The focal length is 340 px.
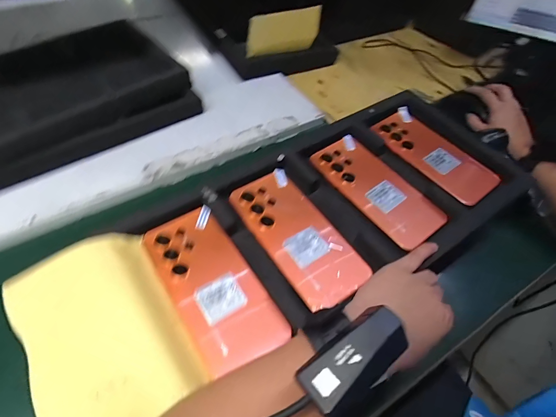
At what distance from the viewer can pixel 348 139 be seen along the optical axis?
0.458 meters

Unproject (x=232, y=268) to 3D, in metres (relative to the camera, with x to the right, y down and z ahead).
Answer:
(-0.045, 0.061, 0.339)

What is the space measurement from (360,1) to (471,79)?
288 mm

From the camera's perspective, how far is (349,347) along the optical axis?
20.1 cm

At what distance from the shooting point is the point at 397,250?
36.7 centimetres

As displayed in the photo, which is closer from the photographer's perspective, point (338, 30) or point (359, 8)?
point (359, 8)

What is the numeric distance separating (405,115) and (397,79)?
247 mm

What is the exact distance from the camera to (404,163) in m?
0.445

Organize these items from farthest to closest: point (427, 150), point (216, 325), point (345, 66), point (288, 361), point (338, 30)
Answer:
1. point (338, 30)
2. point (345, 66)
3. point (427, 150)
4. point (216, 325)
5. point (288, 361)

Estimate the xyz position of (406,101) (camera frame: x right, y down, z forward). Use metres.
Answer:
(0.188, -0.157, 0.494)

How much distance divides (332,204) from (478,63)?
54.7 cm

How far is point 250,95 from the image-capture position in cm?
65.1

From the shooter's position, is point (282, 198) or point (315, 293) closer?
point (315, 293)

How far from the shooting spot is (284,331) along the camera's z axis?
305 mm

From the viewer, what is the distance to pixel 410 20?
30.66 inches

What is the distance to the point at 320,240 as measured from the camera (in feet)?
1.196

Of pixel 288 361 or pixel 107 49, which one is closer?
pixel 288 361

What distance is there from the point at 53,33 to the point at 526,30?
998 millimetres

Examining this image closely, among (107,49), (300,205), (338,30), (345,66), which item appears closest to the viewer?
(300,205)

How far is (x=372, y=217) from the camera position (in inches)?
15.50

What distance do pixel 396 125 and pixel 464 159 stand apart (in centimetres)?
10.1

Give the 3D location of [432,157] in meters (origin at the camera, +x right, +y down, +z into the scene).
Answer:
(0.206, -0.068, 0.449)

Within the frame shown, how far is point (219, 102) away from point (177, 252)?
391mm
